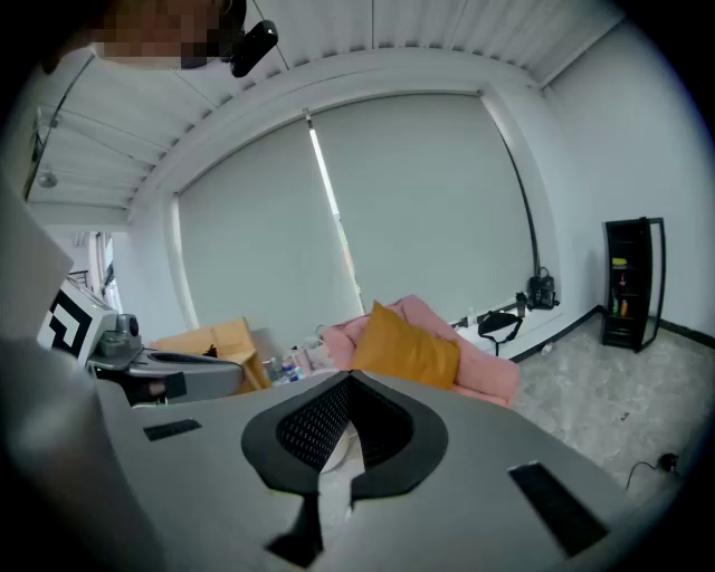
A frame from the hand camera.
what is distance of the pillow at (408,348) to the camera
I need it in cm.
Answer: 65.2 centimetres
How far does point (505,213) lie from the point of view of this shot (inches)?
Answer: 45.5 inches
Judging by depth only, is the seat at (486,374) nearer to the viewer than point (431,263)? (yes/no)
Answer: yes
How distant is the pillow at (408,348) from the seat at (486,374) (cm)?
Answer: 38.1 centimetres
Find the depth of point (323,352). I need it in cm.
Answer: 126.2 centimetres
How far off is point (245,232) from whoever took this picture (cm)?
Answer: 131.4 centimetres
